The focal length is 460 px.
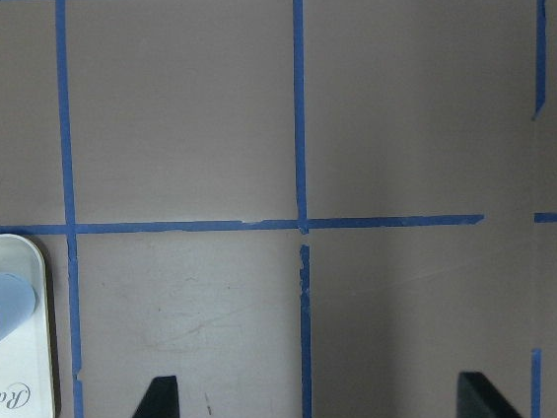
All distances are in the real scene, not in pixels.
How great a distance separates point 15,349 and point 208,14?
1.313 ft

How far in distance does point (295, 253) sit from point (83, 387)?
26.6 centimetres

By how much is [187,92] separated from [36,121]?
0.519 ft

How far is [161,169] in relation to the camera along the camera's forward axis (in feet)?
1.55

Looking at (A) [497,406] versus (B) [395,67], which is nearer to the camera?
(A) [497,406]

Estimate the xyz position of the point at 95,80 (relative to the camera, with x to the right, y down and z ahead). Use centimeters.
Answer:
(-18.7, -13.1, 46.9)

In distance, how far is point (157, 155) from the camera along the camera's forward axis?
471 mm

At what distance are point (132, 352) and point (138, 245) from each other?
113 mm

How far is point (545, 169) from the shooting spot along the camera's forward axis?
468 millimetres

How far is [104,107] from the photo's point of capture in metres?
0.47

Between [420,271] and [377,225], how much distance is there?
66 mm

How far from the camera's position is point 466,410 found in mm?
137

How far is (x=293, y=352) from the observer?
476 mm

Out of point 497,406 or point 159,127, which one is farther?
point 159,127

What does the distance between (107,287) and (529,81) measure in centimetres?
48.2

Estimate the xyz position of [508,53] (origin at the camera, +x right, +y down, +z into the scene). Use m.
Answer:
(0.232, -0.157, 0.465)

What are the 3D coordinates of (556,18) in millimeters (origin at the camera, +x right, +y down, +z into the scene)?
(281, -193, 463)

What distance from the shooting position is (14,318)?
431 millimetres

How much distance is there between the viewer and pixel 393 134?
18.44 inches

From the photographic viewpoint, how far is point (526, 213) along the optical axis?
47.0cm
